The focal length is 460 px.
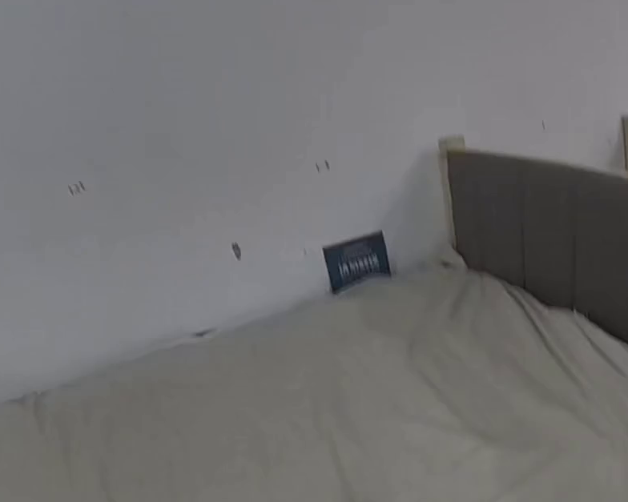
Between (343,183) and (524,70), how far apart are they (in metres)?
0.683

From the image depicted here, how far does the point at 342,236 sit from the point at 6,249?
2.904ft

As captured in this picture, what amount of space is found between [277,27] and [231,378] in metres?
0.839

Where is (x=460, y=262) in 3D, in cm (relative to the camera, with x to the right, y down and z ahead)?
(38.3, 2.1, 116.4)

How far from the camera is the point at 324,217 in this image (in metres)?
1.204

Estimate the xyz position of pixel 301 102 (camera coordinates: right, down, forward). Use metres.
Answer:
(-0.028, -0.375, 1.121)

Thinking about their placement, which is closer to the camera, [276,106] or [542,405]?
[542,405]

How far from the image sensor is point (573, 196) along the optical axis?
714 millimetres

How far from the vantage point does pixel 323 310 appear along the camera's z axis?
3.634 ft

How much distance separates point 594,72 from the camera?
131.4 cm

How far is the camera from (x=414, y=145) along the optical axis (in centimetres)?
122.0

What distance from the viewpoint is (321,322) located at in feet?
3.396

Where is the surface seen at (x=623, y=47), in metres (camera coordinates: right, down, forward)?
(1.102, -0.784, 1.321)

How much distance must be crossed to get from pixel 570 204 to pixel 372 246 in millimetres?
609

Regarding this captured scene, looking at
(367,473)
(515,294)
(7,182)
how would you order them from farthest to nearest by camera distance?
(7,182) > (515,294) > (367,473)

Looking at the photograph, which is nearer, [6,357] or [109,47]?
[109,47]

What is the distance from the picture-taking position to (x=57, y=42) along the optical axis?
0.927 metres

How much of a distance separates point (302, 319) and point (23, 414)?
73.0 cm

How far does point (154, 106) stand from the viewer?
40.51 inches

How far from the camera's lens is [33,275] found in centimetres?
102.7

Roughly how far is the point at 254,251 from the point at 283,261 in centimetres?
8.1

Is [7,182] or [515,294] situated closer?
[515,294]

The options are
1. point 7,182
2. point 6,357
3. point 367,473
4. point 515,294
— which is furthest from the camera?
point 6,357
